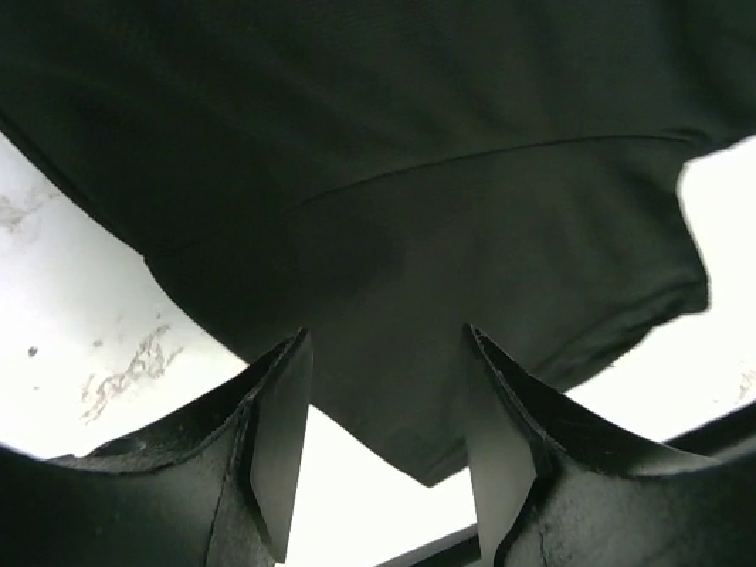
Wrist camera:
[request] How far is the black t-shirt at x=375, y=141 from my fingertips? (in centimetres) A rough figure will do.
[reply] roughly 5 cm
